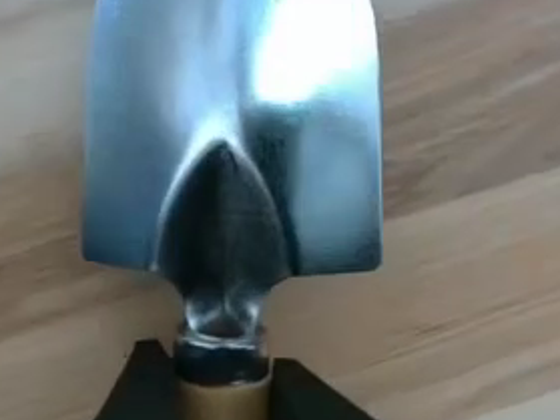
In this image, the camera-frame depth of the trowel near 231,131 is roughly 0.097 m.
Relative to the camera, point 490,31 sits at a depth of 0.123 m.
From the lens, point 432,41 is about 0.121 m away.
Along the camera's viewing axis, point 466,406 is 0.131 m out.
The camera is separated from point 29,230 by 0.109 m.
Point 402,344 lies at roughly 0.127 m from the camera.
